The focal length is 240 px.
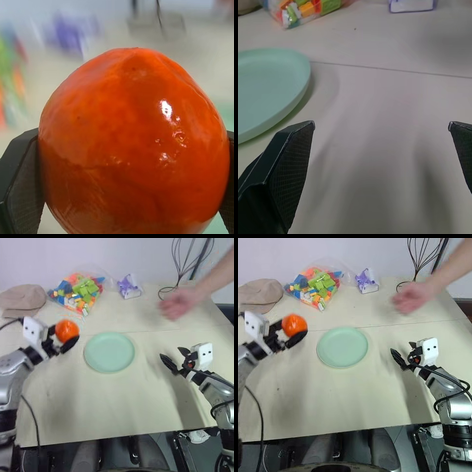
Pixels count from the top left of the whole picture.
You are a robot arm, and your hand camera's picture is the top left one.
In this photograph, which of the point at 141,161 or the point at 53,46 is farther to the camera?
the point at 53,46

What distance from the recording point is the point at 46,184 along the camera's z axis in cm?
7.4

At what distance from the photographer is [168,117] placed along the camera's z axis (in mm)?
63

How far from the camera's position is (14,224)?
0.060m

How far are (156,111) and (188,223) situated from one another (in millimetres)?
34

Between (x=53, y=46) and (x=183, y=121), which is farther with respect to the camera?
(x=53, y=46)

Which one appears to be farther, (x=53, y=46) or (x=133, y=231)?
(x=53, y=46)

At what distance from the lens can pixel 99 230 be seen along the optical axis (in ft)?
0.224

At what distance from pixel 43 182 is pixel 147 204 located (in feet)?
0.113

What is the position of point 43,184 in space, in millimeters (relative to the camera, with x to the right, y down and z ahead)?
(-24, 22, 76)

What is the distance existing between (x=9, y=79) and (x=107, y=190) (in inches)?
13.98

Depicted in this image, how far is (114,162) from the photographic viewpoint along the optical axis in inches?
2.40

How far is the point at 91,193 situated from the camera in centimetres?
6.4

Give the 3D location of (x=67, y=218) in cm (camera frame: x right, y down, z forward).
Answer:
(-1.6, 3.2, 7.2)

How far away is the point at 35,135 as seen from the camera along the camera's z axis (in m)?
0.079

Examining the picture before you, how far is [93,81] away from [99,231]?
0.044 metres

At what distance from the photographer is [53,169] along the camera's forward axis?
69mm
